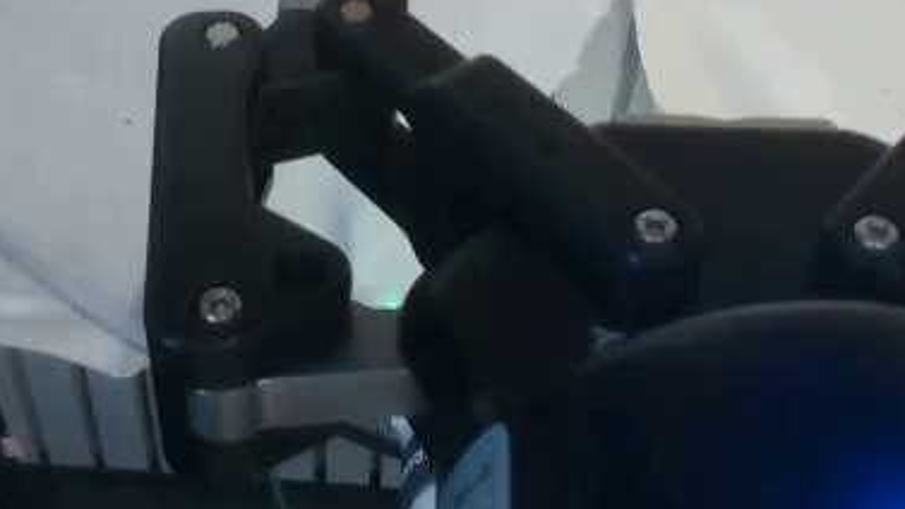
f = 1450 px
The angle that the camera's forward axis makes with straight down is 53°.
